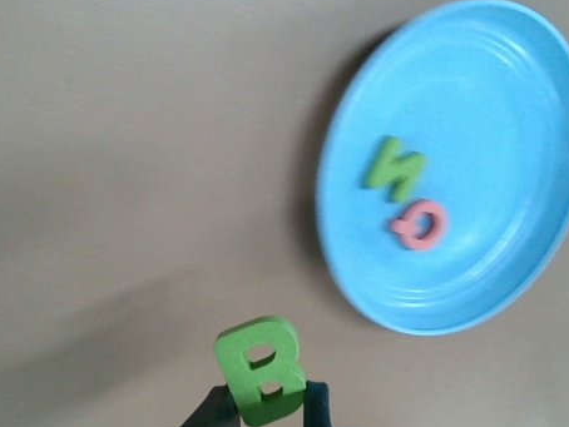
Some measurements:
does the camera sit more than 20 inches from pixel x=262, y=242
Reply YES or NO. Answer: NO
Pixel x=15, y=316: less than 4 inches from camera? Reply YES or NO. Answer: NO
Guess how far pixel x=258, y=292 is from the lens. Report lengths in inches. No need to be exact. Answer: Roughly 11 inches from the viewpoint.
Next: pixel x=534, y=363 or pixel x=365, y=35, which is closer to the camera? Answer: Looks like pixel x=365, y=35.
is pixel x=341, y=187 further away than 20 inches from cam
Reply YES or NO. Answer: NO
